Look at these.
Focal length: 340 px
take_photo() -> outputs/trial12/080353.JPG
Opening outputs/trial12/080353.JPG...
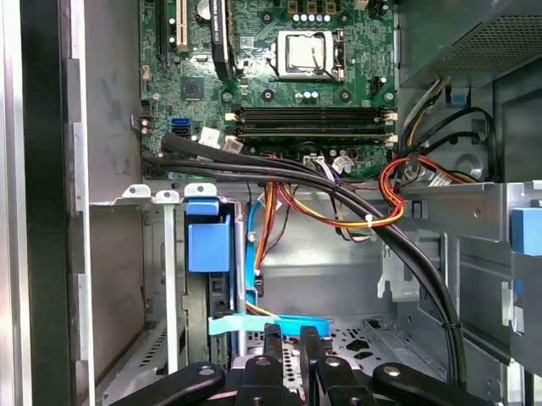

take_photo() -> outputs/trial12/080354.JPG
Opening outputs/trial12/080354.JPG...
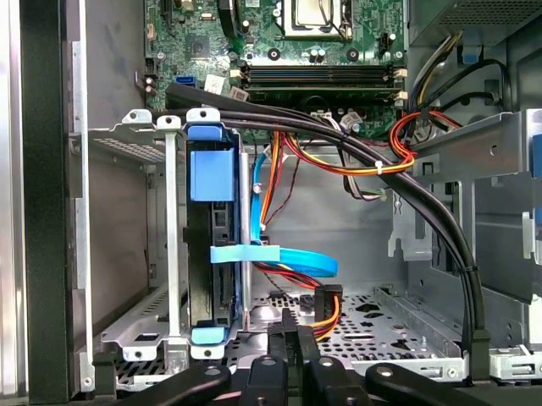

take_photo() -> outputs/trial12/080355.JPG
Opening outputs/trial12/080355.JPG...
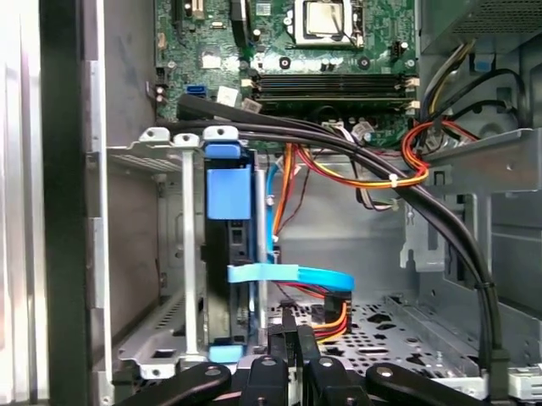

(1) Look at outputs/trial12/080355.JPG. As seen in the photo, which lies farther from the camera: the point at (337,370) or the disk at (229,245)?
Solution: the disk at (229,245)
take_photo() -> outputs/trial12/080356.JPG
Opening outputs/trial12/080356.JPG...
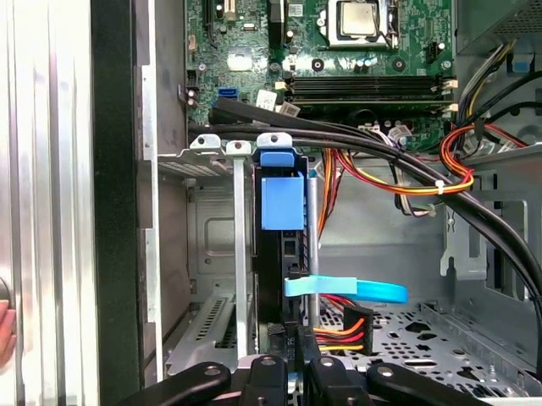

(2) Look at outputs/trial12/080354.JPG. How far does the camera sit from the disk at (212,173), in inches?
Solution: roughly 6.9 inches
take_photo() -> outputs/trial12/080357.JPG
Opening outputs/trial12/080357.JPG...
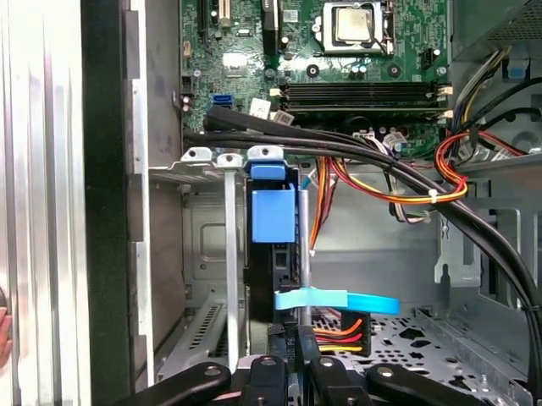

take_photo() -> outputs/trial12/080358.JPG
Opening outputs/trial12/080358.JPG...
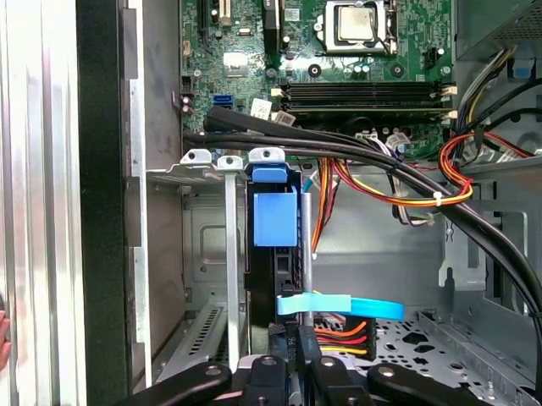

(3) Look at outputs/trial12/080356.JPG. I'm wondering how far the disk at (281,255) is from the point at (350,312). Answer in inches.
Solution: roughly 1.9 inches
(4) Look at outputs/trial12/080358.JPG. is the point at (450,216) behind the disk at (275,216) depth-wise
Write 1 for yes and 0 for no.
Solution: 1
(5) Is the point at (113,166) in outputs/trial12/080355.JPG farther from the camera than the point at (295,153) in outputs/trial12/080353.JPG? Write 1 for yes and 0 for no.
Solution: 0
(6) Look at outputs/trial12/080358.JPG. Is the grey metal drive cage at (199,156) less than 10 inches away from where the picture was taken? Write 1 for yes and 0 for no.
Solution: 1
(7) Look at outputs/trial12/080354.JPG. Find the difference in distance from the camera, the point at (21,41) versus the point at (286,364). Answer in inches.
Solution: roughly 1.7 inches
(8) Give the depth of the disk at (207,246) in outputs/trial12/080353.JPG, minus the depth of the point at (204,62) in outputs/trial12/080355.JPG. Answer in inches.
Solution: -5.2 inches
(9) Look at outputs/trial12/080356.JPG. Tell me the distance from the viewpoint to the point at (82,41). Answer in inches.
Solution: roughly 12.9 inches
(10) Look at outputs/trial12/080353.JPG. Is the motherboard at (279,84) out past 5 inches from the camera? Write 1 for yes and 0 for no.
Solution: 1
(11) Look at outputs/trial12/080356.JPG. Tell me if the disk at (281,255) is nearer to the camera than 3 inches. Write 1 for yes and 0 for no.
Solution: 0
